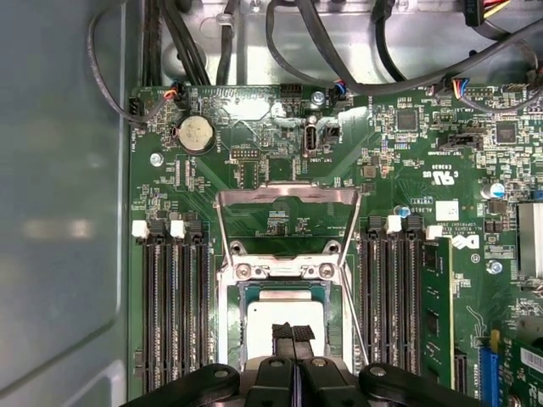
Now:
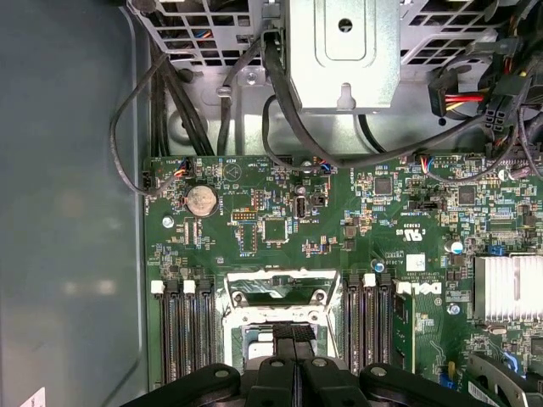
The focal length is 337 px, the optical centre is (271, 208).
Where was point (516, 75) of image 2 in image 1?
out of view
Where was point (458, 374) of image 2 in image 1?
[506, 342]
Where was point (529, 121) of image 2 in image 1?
out of view
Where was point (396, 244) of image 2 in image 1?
[424, 188]
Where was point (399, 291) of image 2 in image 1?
[429, 237]
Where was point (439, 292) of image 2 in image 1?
[476, 246]
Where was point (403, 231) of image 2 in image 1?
[431, 174]
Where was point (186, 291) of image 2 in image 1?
[173, 234]
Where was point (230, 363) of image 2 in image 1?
[225, 327]
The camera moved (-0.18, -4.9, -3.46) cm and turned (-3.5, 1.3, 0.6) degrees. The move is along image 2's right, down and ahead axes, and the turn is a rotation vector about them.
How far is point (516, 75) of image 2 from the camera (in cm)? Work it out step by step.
Match in image 1: out of view, so can't triangulate
Estimated depth ≈ 14.2 cm
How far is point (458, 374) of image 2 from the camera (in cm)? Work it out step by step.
Match in image 1: (506, 342)
Lens distortion: small
Without the rotation = (506, 342) rotated by (3.5, -1.3, -0.6) degrees = (491, 315)
Parallax in y = 315 − 374 = -59 px
Pixels from centre = 315 − 208 = 107 px
Depth = (focal length × move down − pixels from centre × move ahead) / parallax = (337 × (-4.9) − 107 × (-3.46)) / (-59) = (-1651.3 − (-370.22)) / (-59) = -1281.08 / (-59) = 21.7 cm
